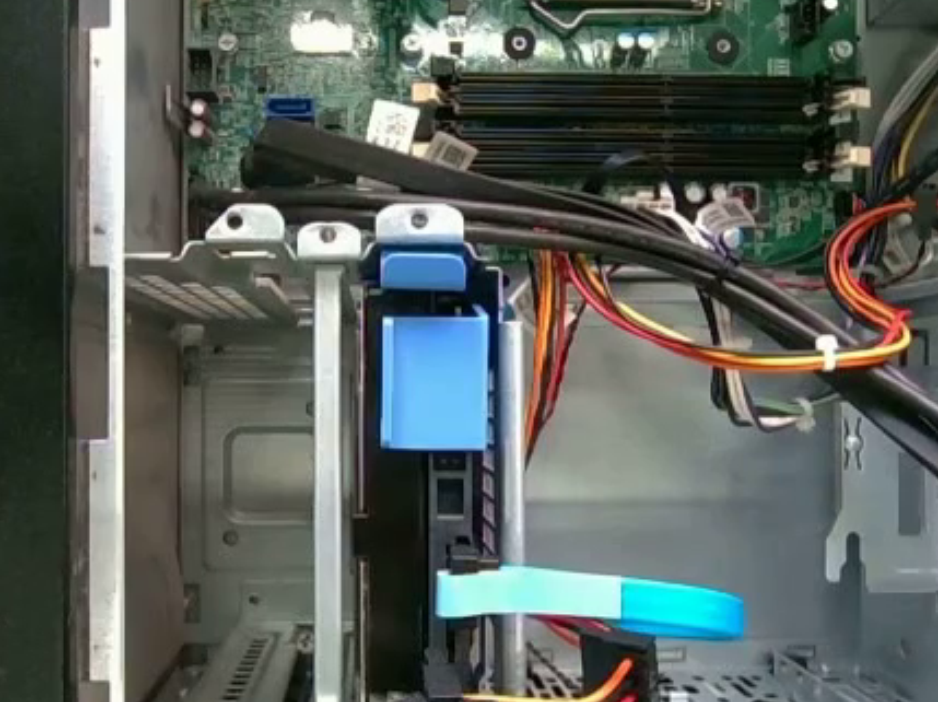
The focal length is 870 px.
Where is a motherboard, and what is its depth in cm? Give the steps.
Pixel: (565, 9)
Endpoints: (189, 60), (858, 60)
Apparent size = 858 - 189 = 669 px
Actual size ~ 24.3 cm
Distance from the camera = focal length * actual size / apparent size = 870 * 24.3 / 669 = 31.6 cm
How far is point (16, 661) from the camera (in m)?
0.151
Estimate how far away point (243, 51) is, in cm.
31.1
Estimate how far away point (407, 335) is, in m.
0.170
